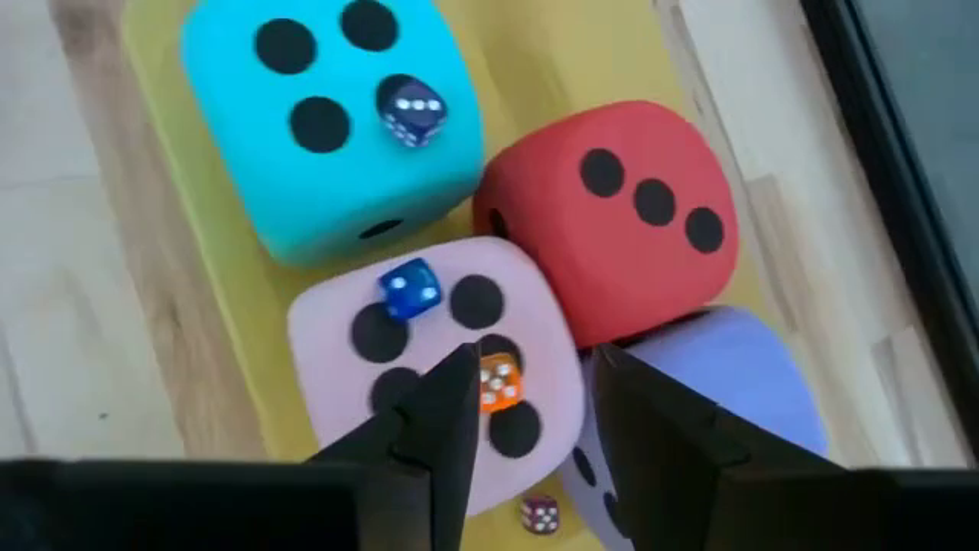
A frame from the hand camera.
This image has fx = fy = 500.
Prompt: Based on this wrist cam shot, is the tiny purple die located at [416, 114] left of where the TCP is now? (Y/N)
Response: Y

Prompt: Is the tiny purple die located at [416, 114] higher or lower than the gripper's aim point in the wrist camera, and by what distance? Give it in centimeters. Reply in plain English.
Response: To line the gripper up with the tiny purple die located at [416, 114] in its own frame, it must move 5 centimetres up.

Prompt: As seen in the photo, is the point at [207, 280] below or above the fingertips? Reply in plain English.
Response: The point at [207, 280] appears above the fingertips in the photo.

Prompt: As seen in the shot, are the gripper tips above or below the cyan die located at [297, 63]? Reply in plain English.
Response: In the shot, the gripper tips are below the cyan die located at [297, 63].

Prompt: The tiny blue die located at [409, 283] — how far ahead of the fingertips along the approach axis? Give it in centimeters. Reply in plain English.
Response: The forward offset of the tiny blue die located at [409, 283] from the gripper's fingertips along the tool axis is 3 centimetres.

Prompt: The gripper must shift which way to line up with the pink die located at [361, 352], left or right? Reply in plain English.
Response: The side of the gripper that the pink die located at [361, 352] is on is the left.

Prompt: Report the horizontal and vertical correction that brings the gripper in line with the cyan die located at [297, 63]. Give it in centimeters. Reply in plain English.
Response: You point straight at the cyan die located at [297, 63] after moving 7 centimetres left and 6 centimetres up.

